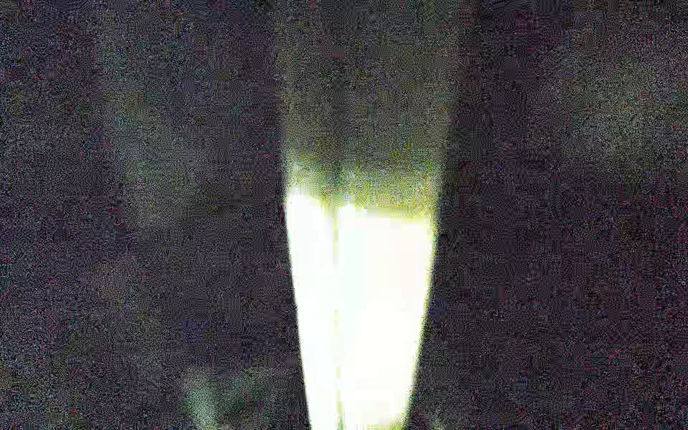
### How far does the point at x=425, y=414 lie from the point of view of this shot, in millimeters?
22 mm

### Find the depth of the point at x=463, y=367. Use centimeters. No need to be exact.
3 cm

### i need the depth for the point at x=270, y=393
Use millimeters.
31 mm

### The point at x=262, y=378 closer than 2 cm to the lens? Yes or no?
no

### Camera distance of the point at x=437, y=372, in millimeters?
22 mm

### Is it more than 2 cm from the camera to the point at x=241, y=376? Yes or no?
yes

